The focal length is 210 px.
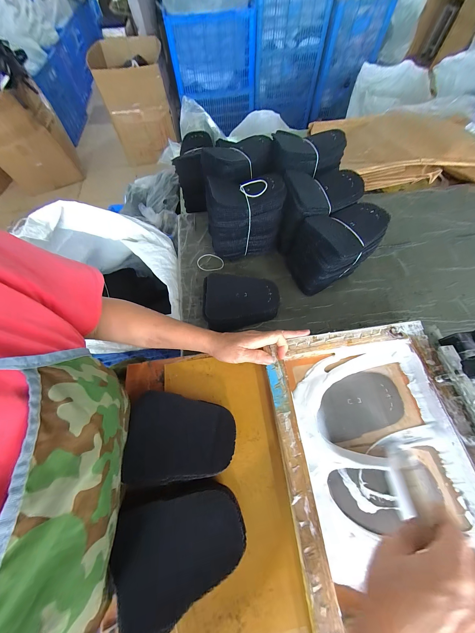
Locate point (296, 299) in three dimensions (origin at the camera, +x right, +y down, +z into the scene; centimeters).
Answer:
(13.4, -3.8, 47.7)

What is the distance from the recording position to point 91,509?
0.547 feet

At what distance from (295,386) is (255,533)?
7.65 inches

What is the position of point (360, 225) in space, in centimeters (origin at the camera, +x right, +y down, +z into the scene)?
(22.5, -16.7, 38.7)

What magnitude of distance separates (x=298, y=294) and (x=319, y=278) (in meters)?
0.084

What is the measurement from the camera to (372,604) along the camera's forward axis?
0.174 metres

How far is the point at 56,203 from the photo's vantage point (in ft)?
1.556

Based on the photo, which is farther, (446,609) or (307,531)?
(307,531)

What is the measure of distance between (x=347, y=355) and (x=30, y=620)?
40.9cm

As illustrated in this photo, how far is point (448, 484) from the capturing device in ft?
0.945

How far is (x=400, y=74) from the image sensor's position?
4.254ft

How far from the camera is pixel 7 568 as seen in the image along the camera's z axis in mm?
120

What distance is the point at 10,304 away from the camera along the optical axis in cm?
17.2

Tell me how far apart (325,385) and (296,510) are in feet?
0.546

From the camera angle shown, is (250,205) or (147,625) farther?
(250,205)

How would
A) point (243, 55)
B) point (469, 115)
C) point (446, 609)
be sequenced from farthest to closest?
1. point (243, 55)
2. point (469, 115)
3. point (446, 609)

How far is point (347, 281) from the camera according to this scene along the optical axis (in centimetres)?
49.0

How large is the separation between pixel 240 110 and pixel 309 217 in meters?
2.487

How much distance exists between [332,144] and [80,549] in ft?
2.251

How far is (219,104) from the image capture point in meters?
1.891

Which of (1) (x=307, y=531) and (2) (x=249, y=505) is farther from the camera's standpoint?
(2) (x=249, y=505)

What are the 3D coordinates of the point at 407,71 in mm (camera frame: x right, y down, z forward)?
(1033, -1494, 1285)

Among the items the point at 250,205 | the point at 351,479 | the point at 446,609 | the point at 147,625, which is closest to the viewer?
the point at 446,609
